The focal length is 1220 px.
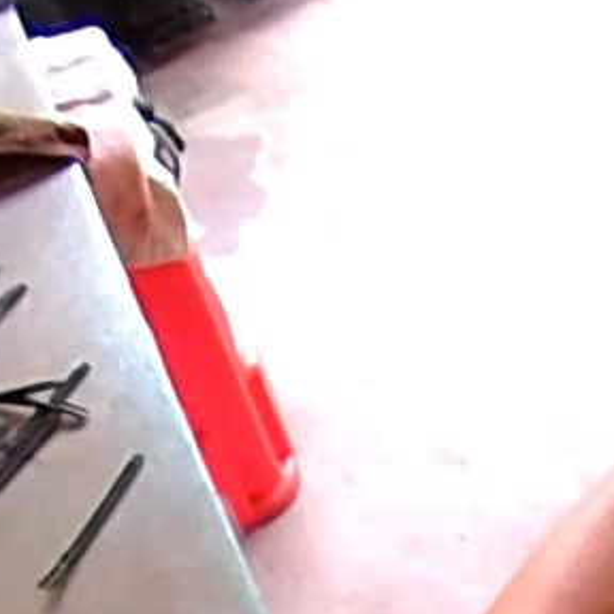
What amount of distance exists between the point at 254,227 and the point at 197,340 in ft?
1.412

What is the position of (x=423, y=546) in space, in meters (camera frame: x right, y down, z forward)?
(0.121, 0.250, 1.245)

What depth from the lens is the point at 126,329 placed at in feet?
2.388

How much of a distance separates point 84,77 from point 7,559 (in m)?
0.633

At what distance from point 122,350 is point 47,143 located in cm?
21.6

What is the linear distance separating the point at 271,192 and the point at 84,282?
93.5 cm

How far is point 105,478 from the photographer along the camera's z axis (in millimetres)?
643

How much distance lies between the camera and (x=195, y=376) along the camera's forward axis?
1203 millimetres

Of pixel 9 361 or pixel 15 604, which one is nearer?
pixel 15 604

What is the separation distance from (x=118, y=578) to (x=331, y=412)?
0.785m

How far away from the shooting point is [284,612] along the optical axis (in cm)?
120.7

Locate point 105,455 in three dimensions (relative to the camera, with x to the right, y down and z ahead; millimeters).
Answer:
(-107, 80, 655)

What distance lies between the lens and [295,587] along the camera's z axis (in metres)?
1.233

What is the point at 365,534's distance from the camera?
4.149ft

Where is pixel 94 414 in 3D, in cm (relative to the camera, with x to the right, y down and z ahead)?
(-11.7, 6.0, 67.9)

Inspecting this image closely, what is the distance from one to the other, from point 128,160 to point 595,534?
807 mm

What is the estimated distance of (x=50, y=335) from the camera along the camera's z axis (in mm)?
751

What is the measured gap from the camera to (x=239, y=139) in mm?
1725

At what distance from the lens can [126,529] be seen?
24.16 inches
